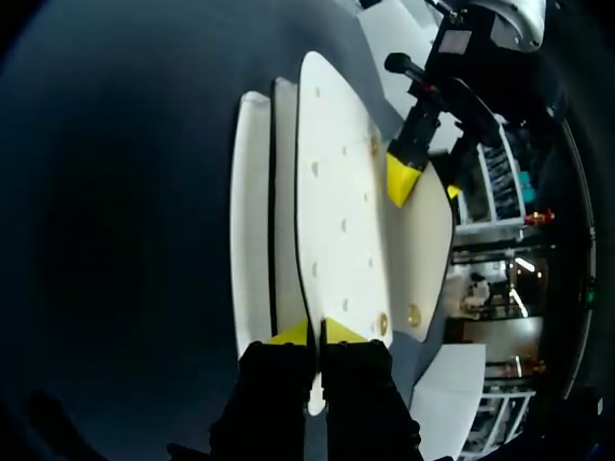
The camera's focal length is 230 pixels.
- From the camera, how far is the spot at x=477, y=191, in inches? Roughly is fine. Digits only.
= 81
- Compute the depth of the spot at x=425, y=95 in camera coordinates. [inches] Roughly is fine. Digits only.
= 5
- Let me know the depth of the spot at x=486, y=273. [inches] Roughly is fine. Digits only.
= 121
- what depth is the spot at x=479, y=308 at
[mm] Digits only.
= 3109
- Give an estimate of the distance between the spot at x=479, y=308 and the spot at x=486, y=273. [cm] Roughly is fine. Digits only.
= 68
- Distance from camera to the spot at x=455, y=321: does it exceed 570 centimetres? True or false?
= False
